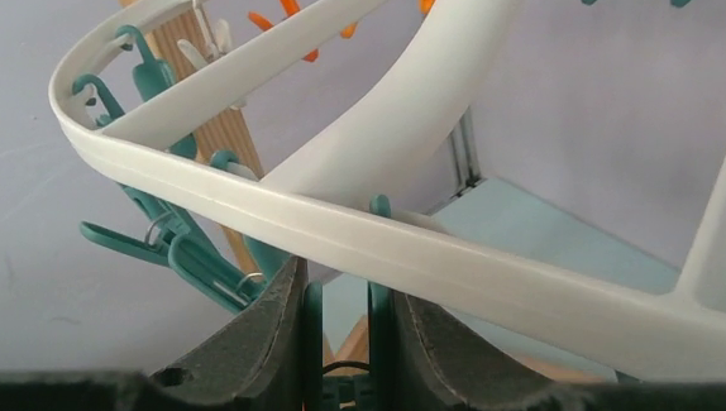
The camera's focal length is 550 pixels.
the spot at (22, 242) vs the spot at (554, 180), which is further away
Farther: the spot at (554, 180)
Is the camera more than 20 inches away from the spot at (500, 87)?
yep
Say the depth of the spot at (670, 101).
About 20.7 inches from the camera.
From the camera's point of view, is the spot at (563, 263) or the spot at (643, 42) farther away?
Looks like the spot at (563, 263).
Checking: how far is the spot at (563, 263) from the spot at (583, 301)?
Best guess: 24.5 inches.
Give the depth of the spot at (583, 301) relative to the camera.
Around 3.9 inches.
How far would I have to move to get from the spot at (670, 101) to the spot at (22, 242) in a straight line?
approx 27.2 inches
